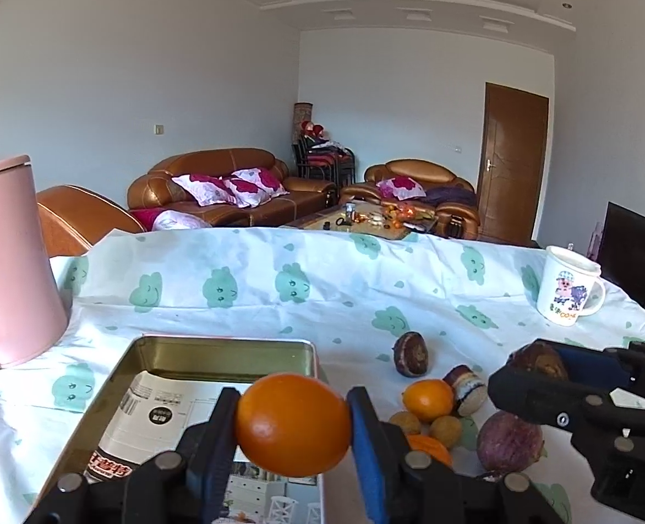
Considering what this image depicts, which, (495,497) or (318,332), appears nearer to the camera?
(495,497)

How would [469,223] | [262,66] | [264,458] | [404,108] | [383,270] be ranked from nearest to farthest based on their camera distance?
[264,458] → [383,270] → [469,223] → [262,66] → [404,108]

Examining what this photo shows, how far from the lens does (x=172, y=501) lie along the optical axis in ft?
0.183

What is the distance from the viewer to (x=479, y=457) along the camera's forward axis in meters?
0.187

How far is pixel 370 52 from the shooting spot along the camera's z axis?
13.002 feet

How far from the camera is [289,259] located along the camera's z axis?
444 millimetres

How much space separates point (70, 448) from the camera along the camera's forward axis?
12.8 centimetres

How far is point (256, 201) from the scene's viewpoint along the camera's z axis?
2750 millimetres

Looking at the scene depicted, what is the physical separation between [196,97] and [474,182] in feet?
11.176

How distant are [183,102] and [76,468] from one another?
3255mm

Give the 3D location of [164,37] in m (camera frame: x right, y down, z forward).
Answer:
(-1.323, -2.086, 2.283)

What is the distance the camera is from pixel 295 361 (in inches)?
10.23

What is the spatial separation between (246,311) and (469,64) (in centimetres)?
465.7

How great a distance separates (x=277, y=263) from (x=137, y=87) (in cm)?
272.3

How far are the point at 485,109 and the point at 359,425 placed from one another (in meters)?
4.677

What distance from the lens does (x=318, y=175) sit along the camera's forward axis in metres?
4.175

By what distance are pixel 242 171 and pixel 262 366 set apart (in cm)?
306.2

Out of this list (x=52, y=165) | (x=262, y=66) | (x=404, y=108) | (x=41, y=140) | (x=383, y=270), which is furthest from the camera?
(x=404, y=108)

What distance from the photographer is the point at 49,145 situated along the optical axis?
1634 millimetres

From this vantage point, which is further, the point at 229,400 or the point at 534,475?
the point at 534,475

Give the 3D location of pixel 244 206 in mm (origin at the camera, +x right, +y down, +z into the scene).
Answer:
(-602, -448, 2580)

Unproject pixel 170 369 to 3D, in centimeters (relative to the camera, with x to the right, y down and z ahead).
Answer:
(-13.1, 9.0, 26.0)
